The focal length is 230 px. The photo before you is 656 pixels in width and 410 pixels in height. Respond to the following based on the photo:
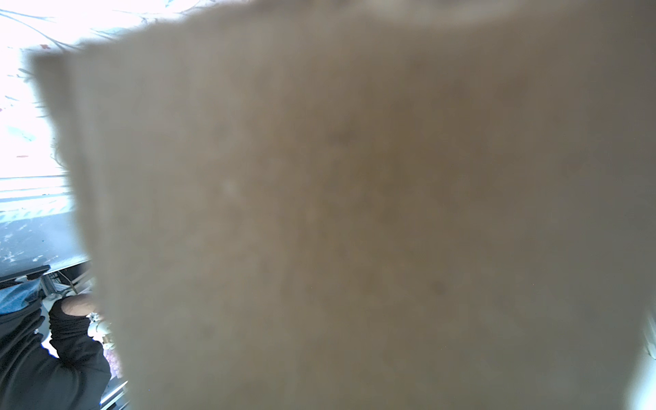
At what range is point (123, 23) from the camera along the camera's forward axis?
0.154 metres

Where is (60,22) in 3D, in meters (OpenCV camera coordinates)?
(-0.160, -0.102, 0.137)

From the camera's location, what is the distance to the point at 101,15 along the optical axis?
0.473ft

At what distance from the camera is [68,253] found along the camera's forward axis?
0.525 metres

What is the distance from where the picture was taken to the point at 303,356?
69 mm

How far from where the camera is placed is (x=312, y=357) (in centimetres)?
6.9

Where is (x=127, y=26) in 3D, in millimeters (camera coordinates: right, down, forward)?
(-135, -113, 155)

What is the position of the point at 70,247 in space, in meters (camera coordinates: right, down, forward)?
(-0.567, 0.087, 0.505)

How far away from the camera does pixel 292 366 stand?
0.225 feet

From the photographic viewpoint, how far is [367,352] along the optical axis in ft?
0.223

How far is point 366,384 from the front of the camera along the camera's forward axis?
0.065 meters

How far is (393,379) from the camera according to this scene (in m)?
0.064
